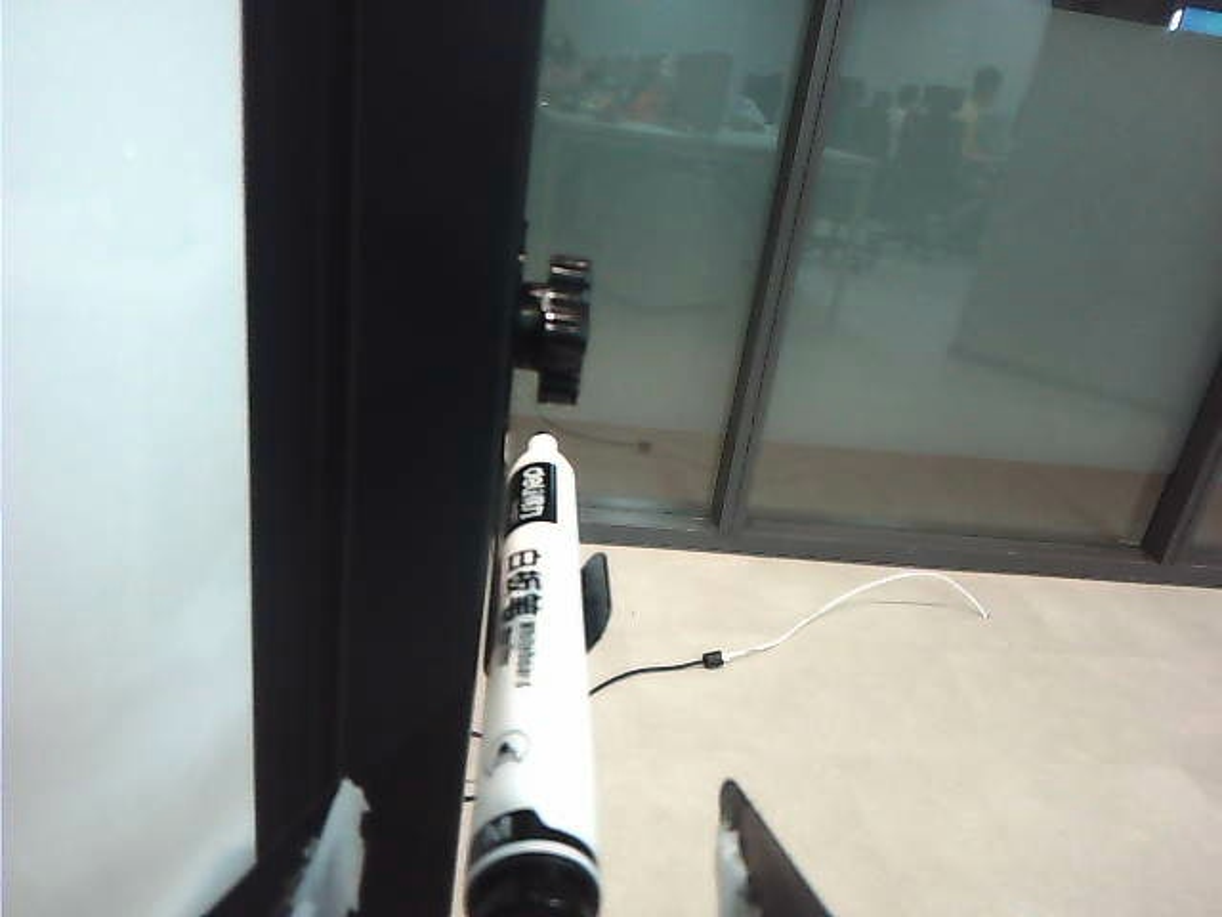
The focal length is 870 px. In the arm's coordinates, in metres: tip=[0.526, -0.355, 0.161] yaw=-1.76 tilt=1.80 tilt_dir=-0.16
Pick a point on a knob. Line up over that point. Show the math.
Knob: pixel (554, 325)
Going straight down, the gripper lands at: (537, 817)
Error right in the image: about -0.008 m
Error up in the image: about 0.039 m
Image right, in the arm's axes = (cos(yaw), sin(yaw)) = (cos(-1.76), sin(-1.76)) = (-0.188, -0.982)
Image up, in the arm's axes = (-sin(yaw), cos(yaw)) = (0.982, -0.188)
Move = error right * image right + error up * image up = -0.008 * (-0.188, -0.982) + 0.039 * (0.982, -0.188) = (0.040, 0.001) m
Goal = tip + move = (0.526, -0.355) + (0.040, 0.001) = (0.566, -0.354) m
Length of the move = sqrt(0.040^2 + 0.001^2) = 0.040 m
Lined up to begin with (within 0.02 m)? 0.040 >= 0.02, so no
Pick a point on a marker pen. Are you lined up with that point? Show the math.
Marker pen: pixel (535, 652)
Going straight down, the gripper lands at: (537, 817)
Error right in the image: about -0.004 m
Error up in the image: about 0.029 m
Image right, in the arm's axes = (cos(yaw), sin(yaw)) = (cos(-1.76), sin(-1.76)) = (-0.188, -0.982)
Image up, in the arm's axes = (-sin(yaw), cos(yaw)) = (0.982, -0.188)
Move = error right * image right + error up * image up = -0.004 * (-0.188, -0.982) + 0.029 * (0.982, -0.188) = (0.029, -0.002) m
Goal = tip + move = (0.526, -0.355) + (0.029, -0.002) = (0.555, -0.357) m
Length of the move = sqrt(0.029^2 + (-0.002)^2) = 0.029 m
Lined up (within 0.02 m)? 0.029 >= 0.02, so no
